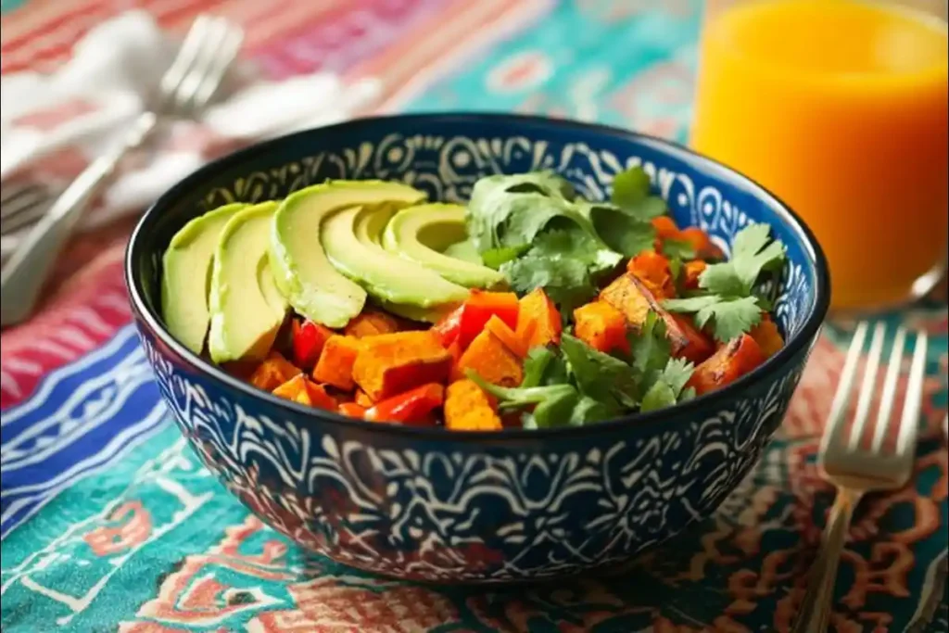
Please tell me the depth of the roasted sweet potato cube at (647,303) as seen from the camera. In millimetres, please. Its depth is about 505 mm.
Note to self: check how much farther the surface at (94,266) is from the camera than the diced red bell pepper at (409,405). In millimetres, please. I'd say 184 mm.
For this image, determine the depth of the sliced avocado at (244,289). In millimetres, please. Around 512 mm.
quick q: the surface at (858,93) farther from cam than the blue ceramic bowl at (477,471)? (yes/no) yes
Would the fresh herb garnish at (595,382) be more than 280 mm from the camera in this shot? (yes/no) yes
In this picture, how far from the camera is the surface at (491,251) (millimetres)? 534 mm from the camera.
